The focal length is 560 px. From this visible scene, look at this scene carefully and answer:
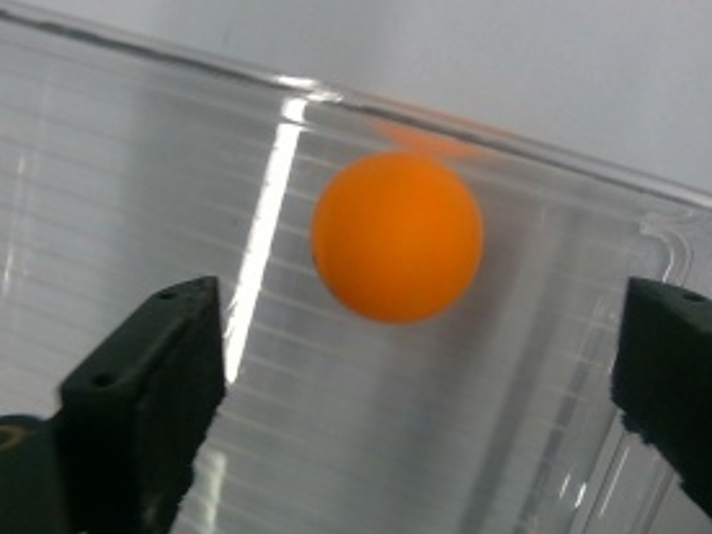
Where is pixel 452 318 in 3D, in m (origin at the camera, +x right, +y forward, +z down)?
(0.028, 0.161, 0.015)

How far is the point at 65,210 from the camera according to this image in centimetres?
18.5

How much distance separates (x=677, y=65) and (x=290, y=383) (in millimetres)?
139

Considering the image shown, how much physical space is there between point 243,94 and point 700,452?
0.144m

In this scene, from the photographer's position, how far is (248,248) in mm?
172

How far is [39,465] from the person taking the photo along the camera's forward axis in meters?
0.061

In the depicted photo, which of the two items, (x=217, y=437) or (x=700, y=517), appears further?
(x=217, y=437)

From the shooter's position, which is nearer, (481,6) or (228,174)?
(481,6)

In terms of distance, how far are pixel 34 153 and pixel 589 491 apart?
202 mm

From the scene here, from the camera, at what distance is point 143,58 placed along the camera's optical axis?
17.2cm

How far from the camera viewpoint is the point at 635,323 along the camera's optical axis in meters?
0.093

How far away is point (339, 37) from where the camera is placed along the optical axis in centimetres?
15.8

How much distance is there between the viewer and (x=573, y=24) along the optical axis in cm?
14.3

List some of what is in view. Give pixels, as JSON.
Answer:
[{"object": "clear tray", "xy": [277, 171]}, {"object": "orange ball", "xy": [398, 236]}]

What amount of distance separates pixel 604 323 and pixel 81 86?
0.566ft

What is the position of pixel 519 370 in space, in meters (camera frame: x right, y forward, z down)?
(0.047, 0.159, 0.030)

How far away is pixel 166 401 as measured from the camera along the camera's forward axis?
0.249ft

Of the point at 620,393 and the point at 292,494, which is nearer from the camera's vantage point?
the point at 620,393
